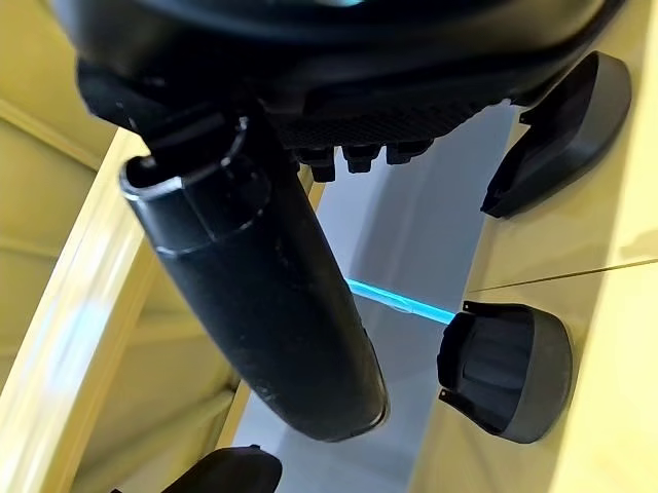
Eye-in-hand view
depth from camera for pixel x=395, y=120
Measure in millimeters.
61
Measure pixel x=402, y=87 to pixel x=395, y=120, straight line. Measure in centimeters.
1.0
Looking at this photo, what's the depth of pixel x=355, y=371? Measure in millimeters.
64
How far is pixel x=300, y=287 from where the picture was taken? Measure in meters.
0.061
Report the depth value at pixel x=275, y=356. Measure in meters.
0.060
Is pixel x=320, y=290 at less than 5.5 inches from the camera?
yes
